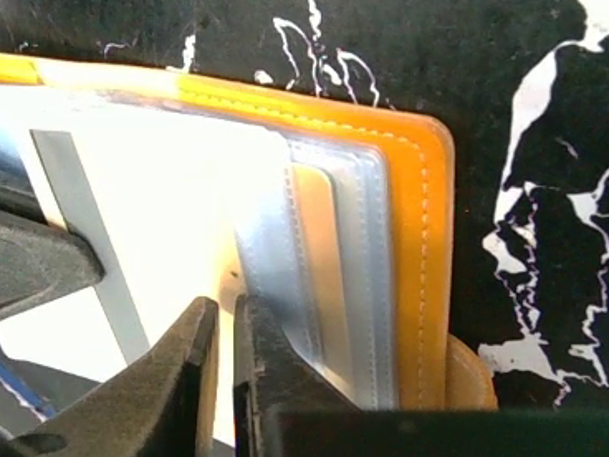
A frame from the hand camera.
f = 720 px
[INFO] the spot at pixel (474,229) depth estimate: 118 millimetres
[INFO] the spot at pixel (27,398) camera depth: 319 millimetres
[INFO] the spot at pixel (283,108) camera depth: 125 millimetres
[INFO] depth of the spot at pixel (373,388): 143 millimetres
